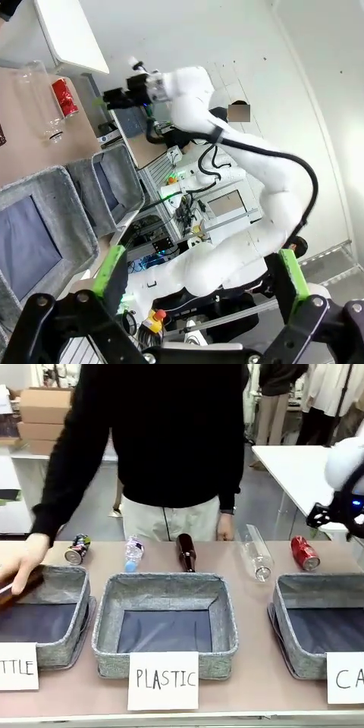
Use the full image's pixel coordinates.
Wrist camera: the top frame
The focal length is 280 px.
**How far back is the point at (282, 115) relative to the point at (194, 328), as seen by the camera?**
1.82 m

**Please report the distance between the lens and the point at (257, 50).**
2.73 m

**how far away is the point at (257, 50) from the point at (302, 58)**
0.55 m

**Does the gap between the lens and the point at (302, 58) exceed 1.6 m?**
yes

